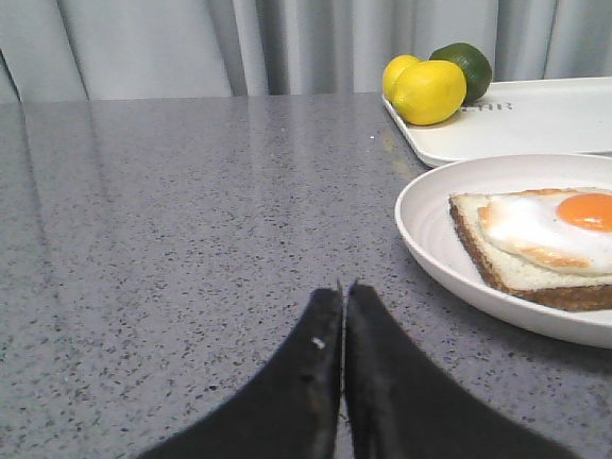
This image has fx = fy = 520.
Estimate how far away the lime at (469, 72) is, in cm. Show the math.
Physical size ≈ 6.8 cm
Endpoints: (448, 46), (485, 92)
Apparent size = √((485 − 448)² + (92 − 46)²) = 59 px
Distance from the camera = focal length × physical size ÷ apparent size = 520 × 6.8 ÷ 59 = 59.9 cm
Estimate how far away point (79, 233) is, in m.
0.339
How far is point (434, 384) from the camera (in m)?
0.075
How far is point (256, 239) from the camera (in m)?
0.319
